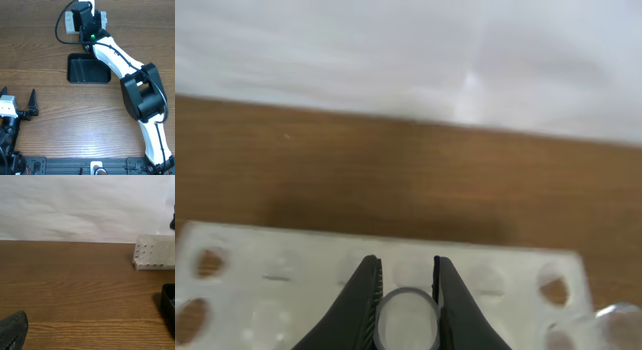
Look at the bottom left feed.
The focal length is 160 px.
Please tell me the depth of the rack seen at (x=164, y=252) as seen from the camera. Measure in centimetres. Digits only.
43.8

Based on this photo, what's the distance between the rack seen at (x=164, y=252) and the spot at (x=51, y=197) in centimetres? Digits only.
41.5

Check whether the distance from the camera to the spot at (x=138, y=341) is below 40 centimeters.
yes

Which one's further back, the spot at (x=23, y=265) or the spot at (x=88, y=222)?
spot at (x=88, y=222)

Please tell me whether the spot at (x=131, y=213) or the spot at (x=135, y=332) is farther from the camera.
spot at (x=131, y=213)

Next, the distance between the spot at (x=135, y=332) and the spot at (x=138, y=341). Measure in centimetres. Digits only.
1.8

